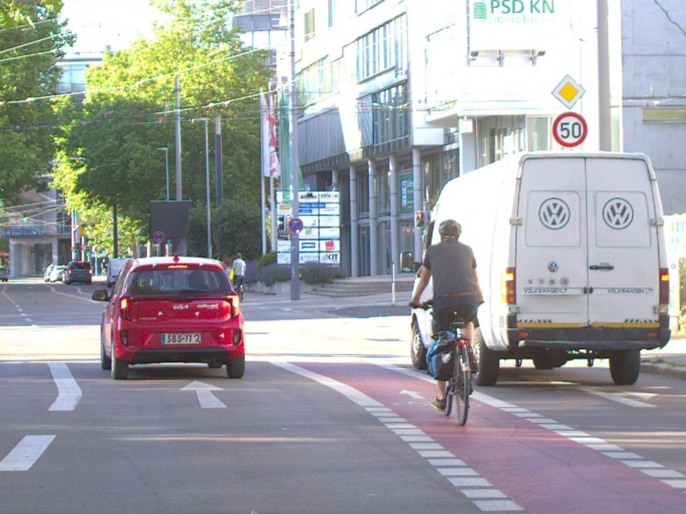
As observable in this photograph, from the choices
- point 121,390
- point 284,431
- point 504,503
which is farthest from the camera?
point 121,390

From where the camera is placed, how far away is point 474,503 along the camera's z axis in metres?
13.2

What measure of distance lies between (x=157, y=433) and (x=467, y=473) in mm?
4042

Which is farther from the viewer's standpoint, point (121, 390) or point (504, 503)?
point (121, 390)

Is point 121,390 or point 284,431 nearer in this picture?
point 284,431

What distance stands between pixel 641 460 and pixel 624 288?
8248 millimetres

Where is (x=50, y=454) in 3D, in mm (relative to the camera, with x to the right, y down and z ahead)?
(-2193, 1473, 16528)

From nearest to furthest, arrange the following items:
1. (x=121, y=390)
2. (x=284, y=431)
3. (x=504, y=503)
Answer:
(x=504, y=503) → (x=284, y=431) → (x=121, y=390)

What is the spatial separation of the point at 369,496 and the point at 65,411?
7.84 metres

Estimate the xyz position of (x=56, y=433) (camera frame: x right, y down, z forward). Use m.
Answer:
(-2.39, 1.46, 18.39)

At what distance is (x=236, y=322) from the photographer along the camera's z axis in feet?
86.8

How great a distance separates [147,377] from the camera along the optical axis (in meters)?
26.7

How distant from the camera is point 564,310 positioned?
24.0 m

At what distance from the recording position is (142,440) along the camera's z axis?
1777 cm

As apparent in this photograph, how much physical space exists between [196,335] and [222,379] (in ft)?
2.00

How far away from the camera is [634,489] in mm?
14021

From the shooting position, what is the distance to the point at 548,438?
17.9 m

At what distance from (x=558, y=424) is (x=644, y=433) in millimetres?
895

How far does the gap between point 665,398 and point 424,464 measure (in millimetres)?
8154

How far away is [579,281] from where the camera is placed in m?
24.0

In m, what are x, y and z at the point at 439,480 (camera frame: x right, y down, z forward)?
(0.63, 1.45, 14.41)

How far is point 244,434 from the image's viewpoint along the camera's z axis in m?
18.2
